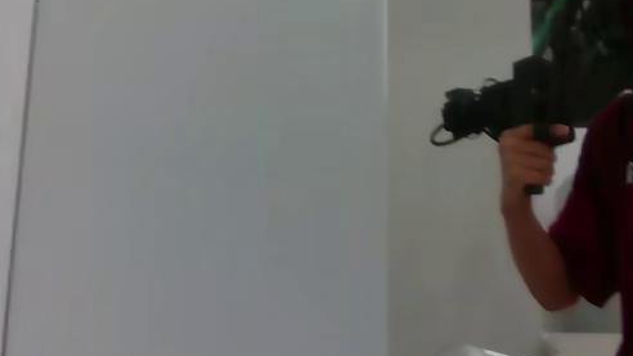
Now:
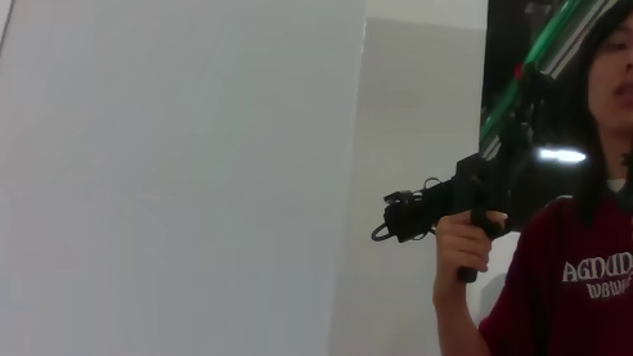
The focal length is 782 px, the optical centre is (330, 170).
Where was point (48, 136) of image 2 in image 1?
[91, 117]
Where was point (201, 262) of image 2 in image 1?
[254, 218]
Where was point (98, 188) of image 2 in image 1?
[146, 160]
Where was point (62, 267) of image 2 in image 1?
[125, 241]
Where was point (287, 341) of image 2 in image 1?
[348, 283]
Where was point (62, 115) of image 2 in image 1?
[101, 94]
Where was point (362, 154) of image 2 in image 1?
[414, 77]
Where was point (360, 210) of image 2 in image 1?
[420, 133]
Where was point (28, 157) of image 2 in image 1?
[76, 140]
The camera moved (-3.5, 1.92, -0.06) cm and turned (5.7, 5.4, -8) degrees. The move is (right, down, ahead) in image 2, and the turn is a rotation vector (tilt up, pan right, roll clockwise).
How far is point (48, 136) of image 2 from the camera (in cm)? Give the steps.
In image 1: (91, 117)
Lens distortion: small
With the camera's turn undone = (91, 117) rotated by (-5.7, -5.4, 8) degrees = (14, 155)
Parallax in x = 14 − 48 = -34 px
Pixels from centre = 14 − 330 = -316 px
Depth = (focal length × move right − pixels from centre × move ahead) ÷ parallax = (782 × (-3.5) − (-316) × (-0.06)) ÷ (-34) = (-2737 − 18.96) ÷ (-34) = -2755.96 ÷ (-34) = 81.1 cm
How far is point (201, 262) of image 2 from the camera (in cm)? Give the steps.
In image 1: (254, 218)
Lens distortion: small
With the camera's turn undone = (254, 218) rotated by (-5.7, -5.4, 8) degrees = (166, 281)
Parallax in x = 166 − 201 = -35 px
Pixels from centre = 166 − 330 = -164 px
Depth = (focal length × move right − pixels from centre × move ahead) ÷ parallax = (782 × (-3.5) − (-164) × (-0.06)) ÷ (-35) = (-2737 − 9.84) ÷ (-35) = -2746.84 ÷ (-35) = 78.5 cm
